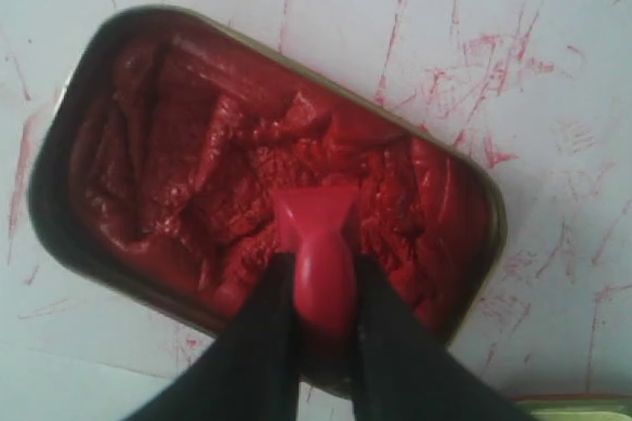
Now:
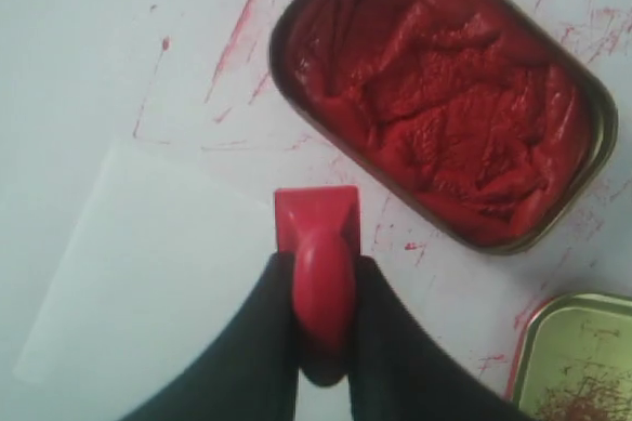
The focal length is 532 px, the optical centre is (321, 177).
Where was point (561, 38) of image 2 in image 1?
[429, 90]
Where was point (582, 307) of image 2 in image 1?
hidden
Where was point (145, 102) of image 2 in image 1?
out of view
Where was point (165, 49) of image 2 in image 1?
out of view
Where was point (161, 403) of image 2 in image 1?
on the gripper
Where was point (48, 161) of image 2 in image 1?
out of view
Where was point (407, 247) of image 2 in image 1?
hidden
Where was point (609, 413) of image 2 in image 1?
out of view
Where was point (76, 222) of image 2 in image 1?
out of view
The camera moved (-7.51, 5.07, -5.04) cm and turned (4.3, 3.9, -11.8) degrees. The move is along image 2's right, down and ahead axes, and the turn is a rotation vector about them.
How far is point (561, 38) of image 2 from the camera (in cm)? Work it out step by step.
Match in image 1: (429, 90)
Lens distortion: small
Corrected for the turn = (429, 90) rotated by (-4.3, -3.9, 11.8) degrees = (402, 151)
Disparity in x = 402 - 561 = -159 px
Pixels from centre = 402 - 321 = 81 px
Depth = (focal length * move right - pixels from centre * move ahead) / disparity = (532 * (-7.51) - 81 * (-5.04)) / (-159) = (-3995.32 - (-408.24)) / (-159) = -3587.08 / (-159) = 22.6 cm
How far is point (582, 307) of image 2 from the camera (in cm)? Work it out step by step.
Match in image 1: hidden, so can't triangulate
Depth ≈ 23.0 cm
